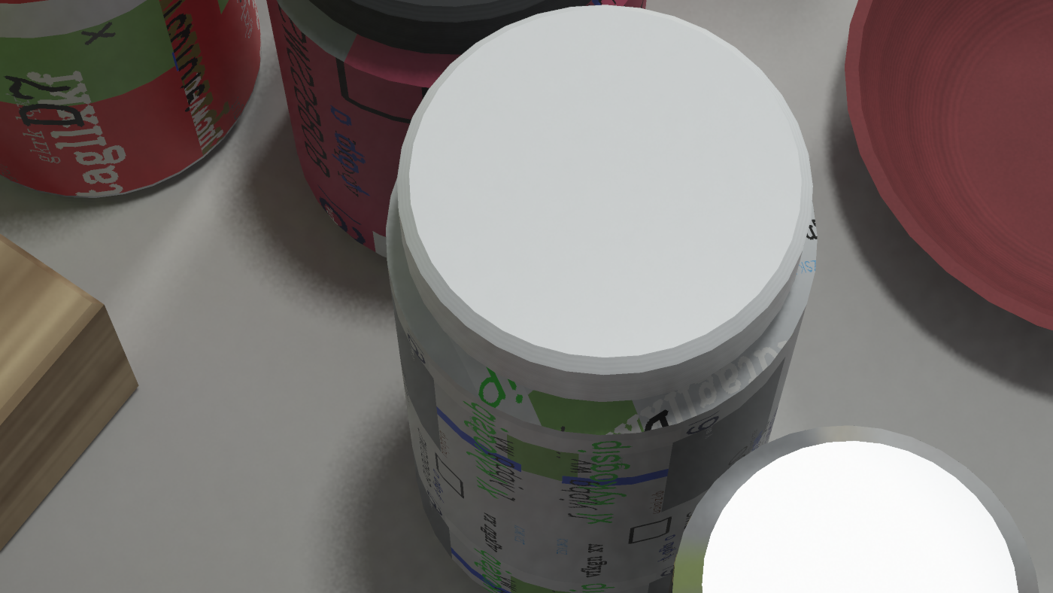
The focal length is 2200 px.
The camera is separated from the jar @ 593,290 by 336 mm.
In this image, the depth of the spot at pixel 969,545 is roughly 316 mm.
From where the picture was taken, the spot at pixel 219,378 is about 472 mm away.
